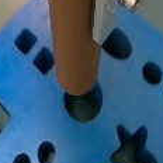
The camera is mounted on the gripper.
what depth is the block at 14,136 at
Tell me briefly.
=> The camera depth at the block at 14,136 is 22.7 centimetres.
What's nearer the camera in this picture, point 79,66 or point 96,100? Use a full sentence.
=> Looking at point 79,66 and point 96,100, what sits nearer the lens is point 79,66.
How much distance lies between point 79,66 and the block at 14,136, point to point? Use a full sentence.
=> The actual distance between point 79,66 and the block at 14,136 is close to 10.6 centimetres.
